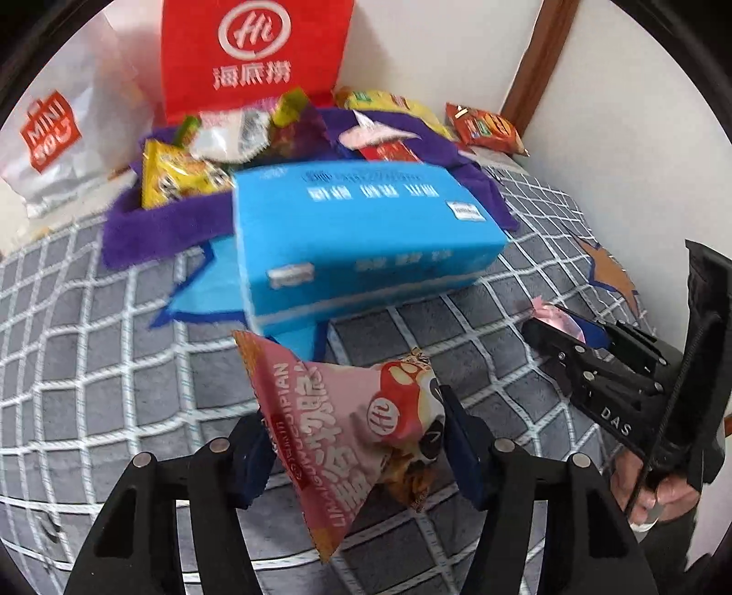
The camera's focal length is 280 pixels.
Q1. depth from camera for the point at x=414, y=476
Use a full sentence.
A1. The point at x=414, y=476 appears at a camera distance of 0.089 m.

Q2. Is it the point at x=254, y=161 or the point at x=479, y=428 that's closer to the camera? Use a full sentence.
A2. Measured from the camera, the closer of the point at x=254, y=161 and the point at x=479, y=428 is the point at x=479, y=428.

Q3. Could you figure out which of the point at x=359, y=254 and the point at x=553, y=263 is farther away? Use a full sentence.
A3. Of the point at x=359, y=254 and the point at x=553, y=263, the one sitting further away is the point at x=553, y=263.

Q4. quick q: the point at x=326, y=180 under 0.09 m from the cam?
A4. nope

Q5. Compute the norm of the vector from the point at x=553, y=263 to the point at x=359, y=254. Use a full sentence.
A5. From the point at x=553, y=263 to the point at x=359, y=254 it is 0.240 m.

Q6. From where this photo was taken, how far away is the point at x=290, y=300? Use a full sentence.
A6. From the lens, the point at x=290, y=300 is about 0.127 m away.

